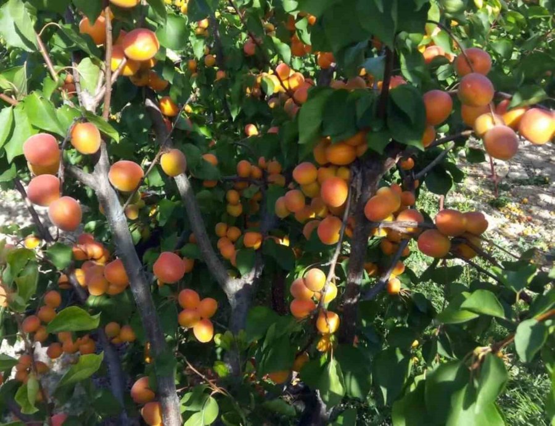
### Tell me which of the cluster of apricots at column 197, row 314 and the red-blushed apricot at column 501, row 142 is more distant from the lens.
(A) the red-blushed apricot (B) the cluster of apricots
(B)

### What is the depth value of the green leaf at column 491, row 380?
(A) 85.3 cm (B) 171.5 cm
(A)

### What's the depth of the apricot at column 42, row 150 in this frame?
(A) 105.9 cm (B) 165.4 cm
(A)

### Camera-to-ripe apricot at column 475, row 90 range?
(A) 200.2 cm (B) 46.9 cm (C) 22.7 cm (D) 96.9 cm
(D)

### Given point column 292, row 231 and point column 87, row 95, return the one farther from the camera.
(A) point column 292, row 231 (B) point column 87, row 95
(A)

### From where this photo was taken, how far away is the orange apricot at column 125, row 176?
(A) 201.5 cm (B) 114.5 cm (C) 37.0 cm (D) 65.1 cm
(B)

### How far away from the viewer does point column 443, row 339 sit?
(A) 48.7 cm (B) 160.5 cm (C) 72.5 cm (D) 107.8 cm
(D)

